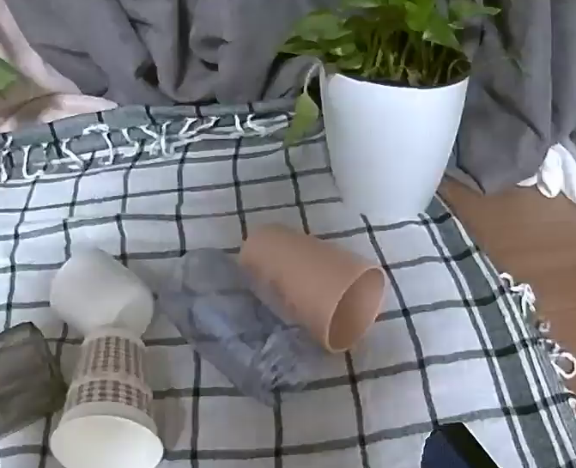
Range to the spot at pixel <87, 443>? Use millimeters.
302 mm
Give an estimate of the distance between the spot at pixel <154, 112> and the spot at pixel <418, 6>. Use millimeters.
363 mm
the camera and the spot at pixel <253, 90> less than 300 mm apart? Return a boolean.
False
